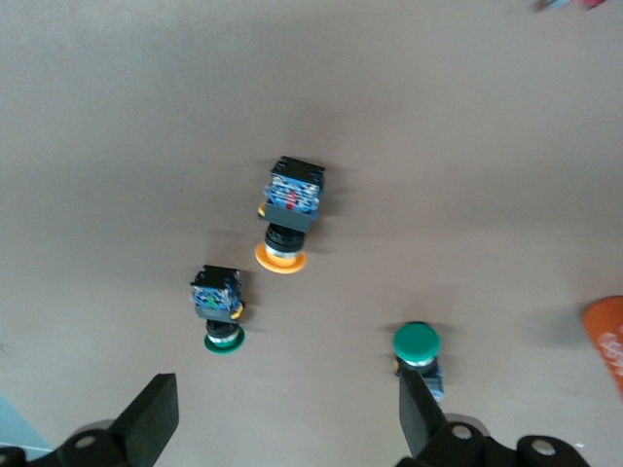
remaining gripper advance to the green button at [416, 340]: 14.5 centimetres
distance, fingertips to the orange cylinder at [602, 318]: 24.5 centimetres
the green button at [416, 340] lateral side vs the fingertips: right
